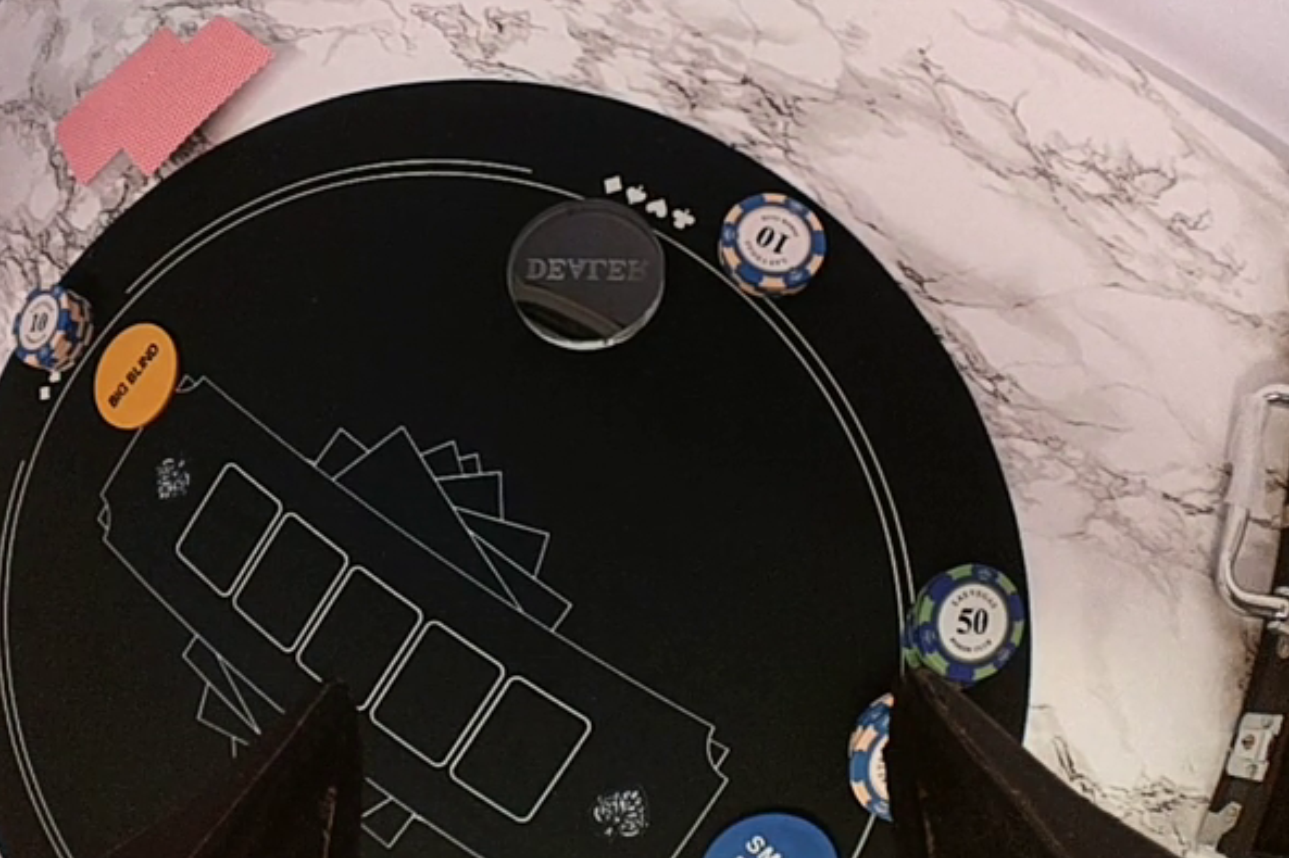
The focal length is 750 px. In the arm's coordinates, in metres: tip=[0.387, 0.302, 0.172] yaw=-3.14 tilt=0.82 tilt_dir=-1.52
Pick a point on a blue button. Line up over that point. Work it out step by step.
Blue button: pixel (774, 841)
Spot straight below the gripper: (646, 665)
Gap right in the image ≈ 0.043 m
Gap up in the image ≈ -0.066 m
Image right, in the arm's axes = (cos(yaw), sin(yaw)) = (cos(-3.14), sin(-3.14)) = (-1.000, -0.002)
Image up, in the arm's axes = (-sin(yaw), cos(yaw)) = (0.002, -1.000)
Move = gap right · image right + gap up · image up = 0.043 · (-1.000, -0.002) + (-0.066) · (0.002, -1.000) = (-0.043, 0.066) m
Target = tip + move = (0.387, 0.302) + (-0.043, 0.066) = (0.344, 0.368) m
Distance to move = √((-0.043)² + 0.066²) = 0.079 m
Lined up before moving (within 0.02 m)? 0.079 ≥ 0.02, so no
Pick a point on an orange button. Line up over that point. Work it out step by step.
Orange button: pixel (138, 374)
Spot straight below the gripper: (646, 665)
Gap right in the image ≈ -0.221 m
Gap up in the image ≈ 0.108 m
Image right, in the arm's axes = (cos(yaw), sin(yaw)) = (cos(-3.14), sin(-3.14)) = (-1.000, -0.002)
Image up, in the arm's axes = (-sin(yaw), cos(yaw)) = (0.002, -1.000)
Move = gap right · image right + gap up · image up = -0.221 · (-1.000, -0.002) + 0.108 · (0.002, -1.000) = (0.221, -0.108) m
Target = tip + move = (0.387, 0.302) + (0.221, -0.108) = (0.608, 0.194) m
Distance to move = √(0.221² + (-0.108)²) = 0.246 m
Lined up before moving (within 0.02 m)? 0.246 ≥ 0.02, so no
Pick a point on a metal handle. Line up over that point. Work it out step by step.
Metal handle: pixel (1261, 405)
Spot straight below the gripper: (646, 665)
Gap right in the image ≈ 0.276 m
Gap up in the image ≈ 0.077 m
Image right, in the arm's axes = (cos(yaw), sin(yaw)) = (cos(-3.14), sin(-3.14)) = (-1.000, -0.002)
Image up, in the arm's axes = (-sin(yaw), cos(yaw)) = (0.002, -1.000)
Move = gap right · image right + gap up · image up = 0.276 · (-1.000, -0.002) + 0.077 · (0.002, -1.000) = (-0.276, -0.078) m
Target = tip + move = (0.387, 0.302) + (-0.276, -0.078) = (0.111, 0.224) m
Distance to move = √((-0.276)² + (-0.078)²) = 0.287 m
Lined up before moving (within 0.02 m)? 0.287 ≥ 0.02, so no
